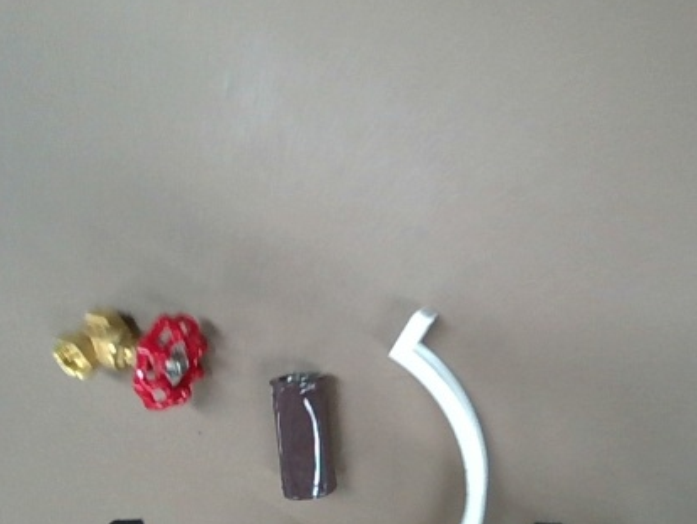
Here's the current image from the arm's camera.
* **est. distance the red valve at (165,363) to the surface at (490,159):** 19 centimeters
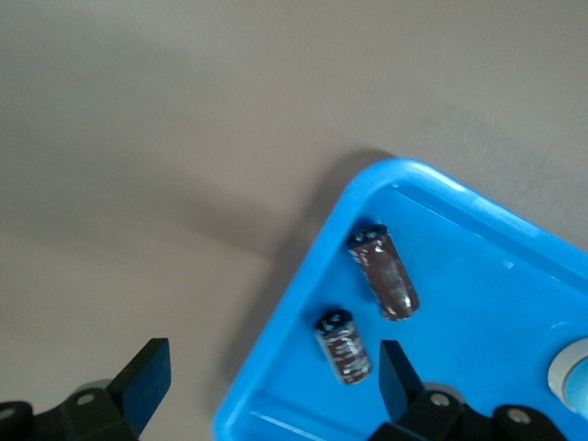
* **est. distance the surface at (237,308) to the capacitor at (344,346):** 8 centimeters
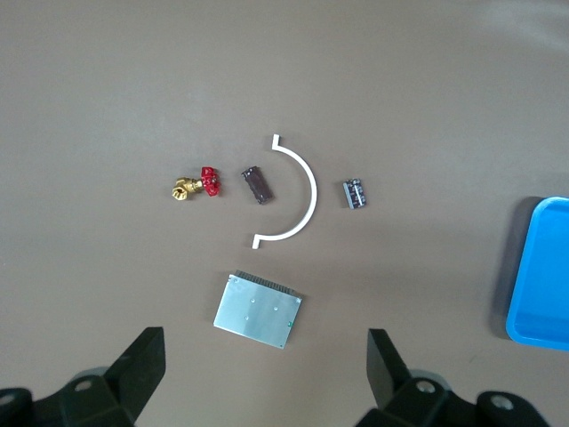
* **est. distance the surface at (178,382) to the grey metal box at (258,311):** 22 centimeters
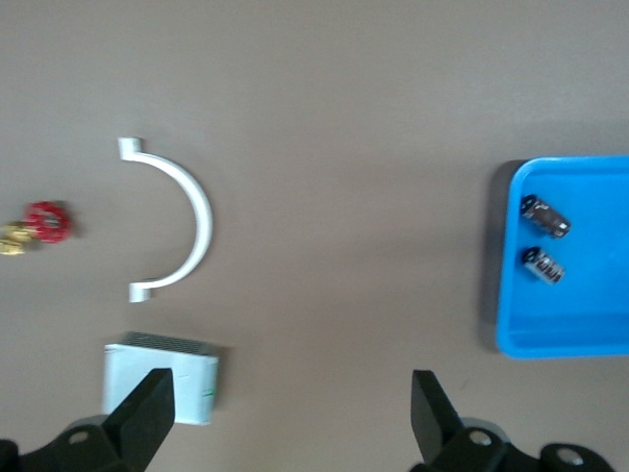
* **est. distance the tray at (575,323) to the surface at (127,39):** 67 centimeters
